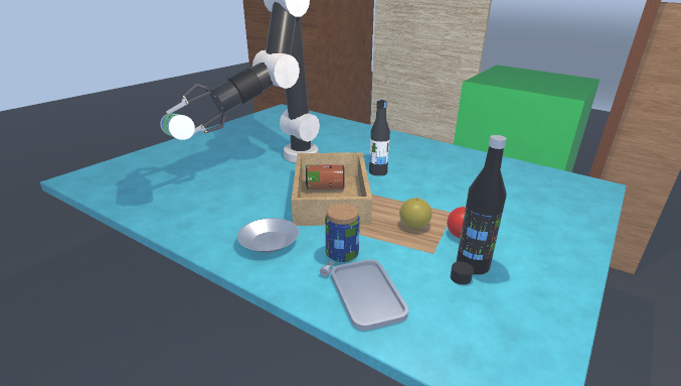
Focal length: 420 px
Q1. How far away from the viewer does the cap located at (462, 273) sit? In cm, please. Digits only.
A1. 86.1

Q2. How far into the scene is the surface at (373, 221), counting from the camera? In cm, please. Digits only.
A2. 109.8

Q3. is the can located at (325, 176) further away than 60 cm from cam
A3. yes

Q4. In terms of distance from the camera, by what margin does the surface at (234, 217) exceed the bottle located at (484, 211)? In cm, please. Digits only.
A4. 28.7

